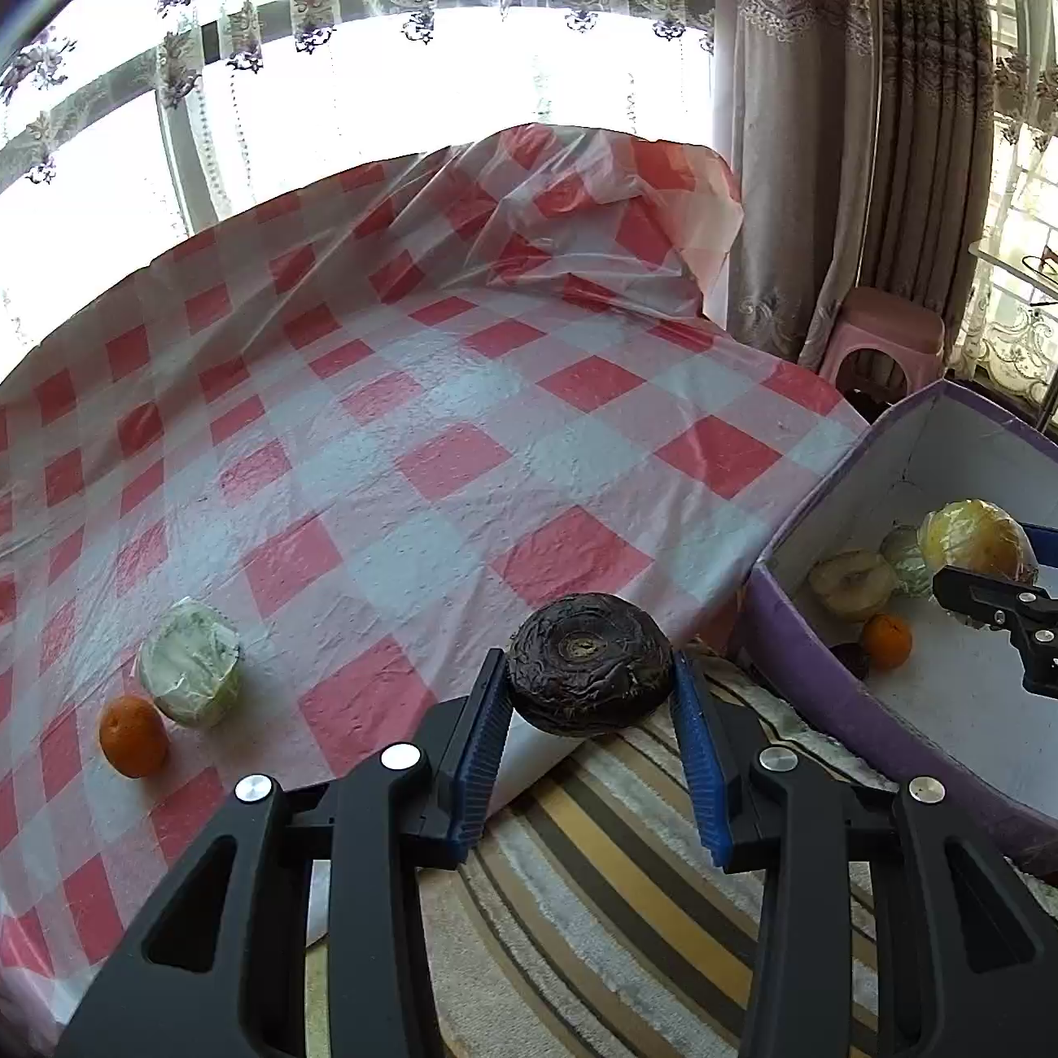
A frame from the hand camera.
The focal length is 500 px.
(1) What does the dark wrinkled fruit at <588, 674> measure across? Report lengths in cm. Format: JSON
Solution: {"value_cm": 3.7}
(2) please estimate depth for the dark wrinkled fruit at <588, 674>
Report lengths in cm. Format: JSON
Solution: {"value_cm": 10.6}
